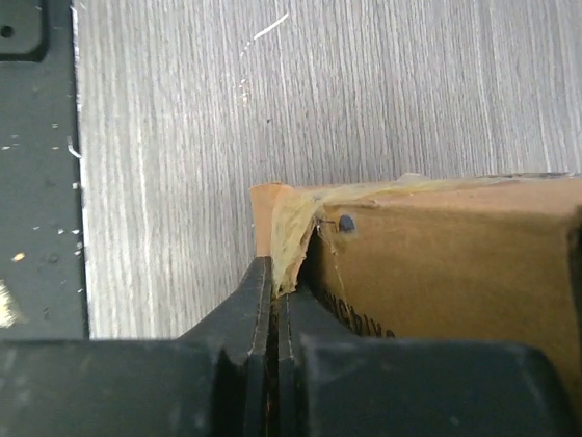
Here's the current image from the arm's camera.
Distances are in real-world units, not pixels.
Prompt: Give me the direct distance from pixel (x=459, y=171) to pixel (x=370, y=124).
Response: roughly 5.8cm

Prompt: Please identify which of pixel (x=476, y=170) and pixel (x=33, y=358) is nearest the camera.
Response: pixel (x=33, y=358)

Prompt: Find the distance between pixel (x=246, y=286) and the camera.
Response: roughly 11.6cm

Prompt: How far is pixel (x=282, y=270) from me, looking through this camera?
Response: roughly 11.1cm

